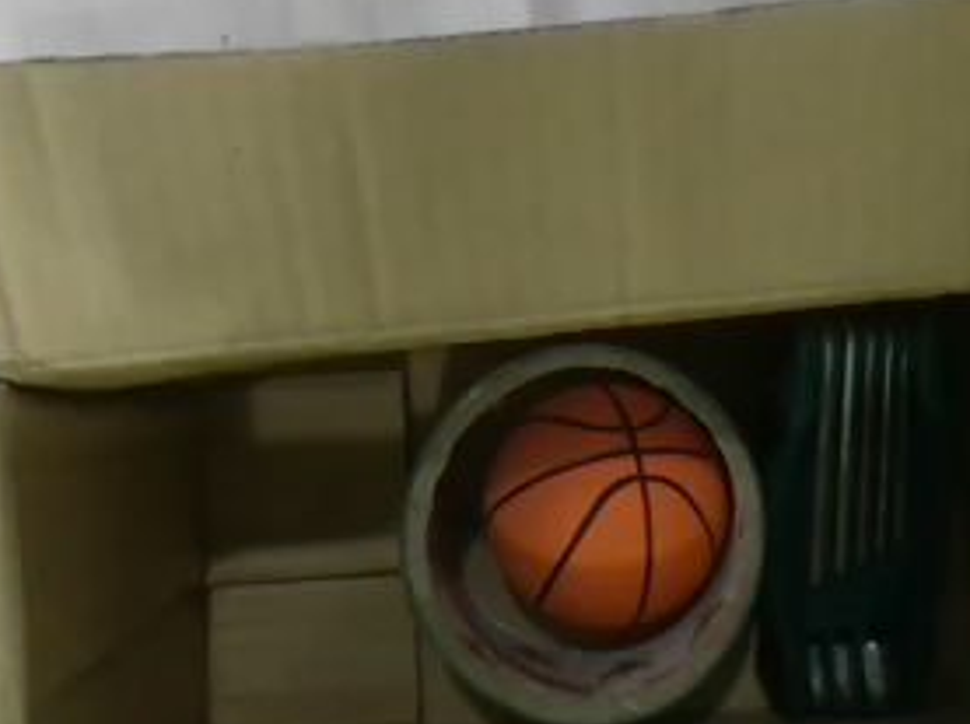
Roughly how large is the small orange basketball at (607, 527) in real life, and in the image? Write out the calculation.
Physical size ≈ 6.0 cm
Edges: (607, 382), (607, 634)
Size in the image = 634 - 382 = 252 px
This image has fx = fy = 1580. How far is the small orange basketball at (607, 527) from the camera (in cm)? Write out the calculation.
Depth = focal length × physical size / size in the image = 1580 × 6.0 / 252 = 37.6 cm
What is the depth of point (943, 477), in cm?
38.6
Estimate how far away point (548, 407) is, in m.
0.374
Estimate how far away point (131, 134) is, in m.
0.259
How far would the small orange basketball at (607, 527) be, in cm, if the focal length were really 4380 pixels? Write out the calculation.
Depth = focal length × physical size / size in the image = 4380 × 6.0 / 252 = 104.3 cm
